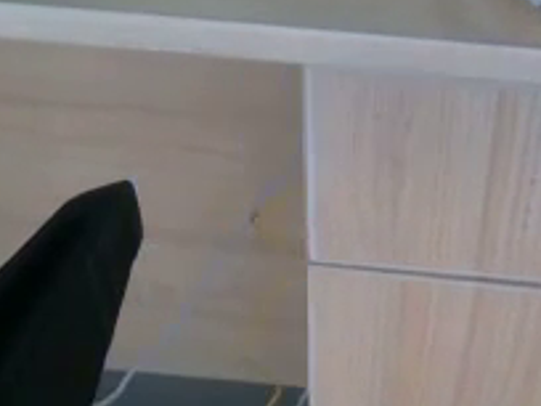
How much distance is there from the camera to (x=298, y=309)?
1184 mm

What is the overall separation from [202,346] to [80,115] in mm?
423

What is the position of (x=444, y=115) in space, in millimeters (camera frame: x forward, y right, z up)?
(398, 81, 40)

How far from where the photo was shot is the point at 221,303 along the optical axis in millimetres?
1207

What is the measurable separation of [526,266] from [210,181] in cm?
63.6

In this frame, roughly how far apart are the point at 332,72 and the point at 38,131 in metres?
0.71

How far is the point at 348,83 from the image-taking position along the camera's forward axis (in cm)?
39.6

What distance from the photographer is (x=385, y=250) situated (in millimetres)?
462

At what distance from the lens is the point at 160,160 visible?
1041 mm

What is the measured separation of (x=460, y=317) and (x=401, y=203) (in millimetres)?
92

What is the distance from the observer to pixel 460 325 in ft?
1.61

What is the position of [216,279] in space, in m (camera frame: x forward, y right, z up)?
(1.172, -0.068, -0.105)

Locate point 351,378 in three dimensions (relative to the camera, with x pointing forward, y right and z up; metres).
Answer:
(0.541, 0.051, -0.111)

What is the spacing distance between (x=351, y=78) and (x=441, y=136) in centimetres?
5.1

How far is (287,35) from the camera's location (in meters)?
0.39

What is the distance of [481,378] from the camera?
519mm

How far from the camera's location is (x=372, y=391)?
0.55 metres
